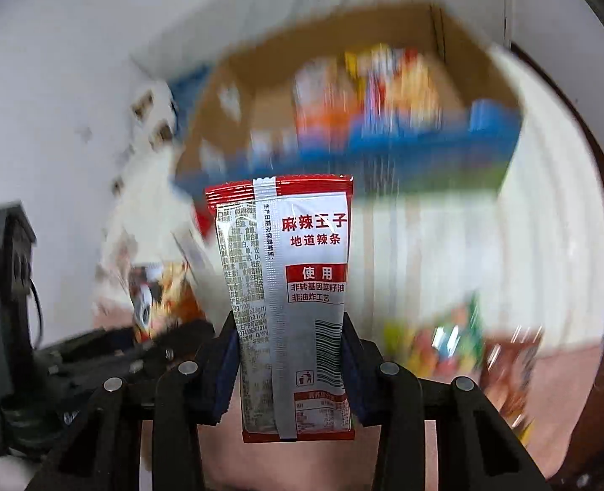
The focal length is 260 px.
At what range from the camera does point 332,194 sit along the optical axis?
8.2cm

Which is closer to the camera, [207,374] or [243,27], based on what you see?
[207,374]

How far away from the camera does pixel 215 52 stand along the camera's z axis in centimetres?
143.2

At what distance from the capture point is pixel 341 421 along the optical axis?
0.092 meters

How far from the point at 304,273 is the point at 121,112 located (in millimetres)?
1817

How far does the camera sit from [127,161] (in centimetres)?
124.0

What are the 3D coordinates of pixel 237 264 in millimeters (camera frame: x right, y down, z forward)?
(-22, 6, 87)

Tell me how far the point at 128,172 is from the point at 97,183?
19.9cm

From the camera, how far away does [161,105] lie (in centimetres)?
125.1

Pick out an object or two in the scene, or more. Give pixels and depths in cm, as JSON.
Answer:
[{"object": "red-and-silver sachet", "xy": [289, 302], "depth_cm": 8.8}]

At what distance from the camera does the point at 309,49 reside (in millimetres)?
386

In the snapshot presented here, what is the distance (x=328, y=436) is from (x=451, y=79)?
44.8cm

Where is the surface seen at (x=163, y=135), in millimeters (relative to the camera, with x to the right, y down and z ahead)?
(-745, -604, 1194)

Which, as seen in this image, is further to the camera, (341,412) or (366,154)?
(366,154)

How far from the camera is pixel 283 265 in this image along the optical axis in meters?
0.086

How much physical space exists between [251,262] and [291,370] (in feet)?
0.146

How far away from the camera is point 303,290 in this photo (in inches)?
3.44

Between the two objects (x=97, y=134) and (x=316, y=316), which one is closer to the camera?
(x=316, y=316)
